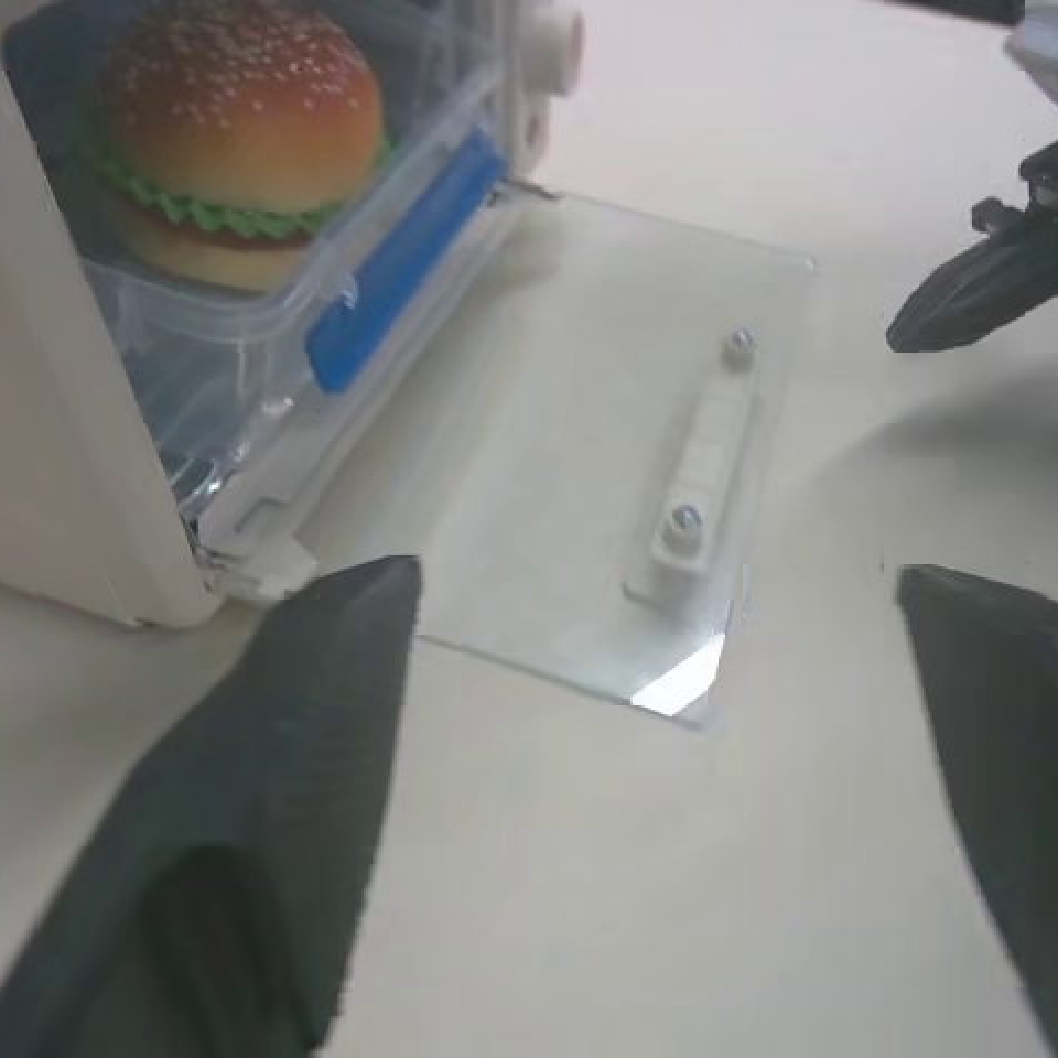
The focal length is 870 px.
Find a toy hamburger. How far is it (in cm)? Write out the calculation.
Position in the image: (241, 133)
Edges: (93, 145), (382, 145)
Size in pixels = 382 - 93 = 289 px
Physical size: about 7.7 cm
Depth = focal length * physical size / size in pixels = 870 * 7.7 / 289 = 23.2 cm
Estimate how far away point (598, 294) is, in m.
0.380
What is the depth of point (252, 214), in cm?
23.8
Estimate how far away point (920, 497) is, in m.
0.312
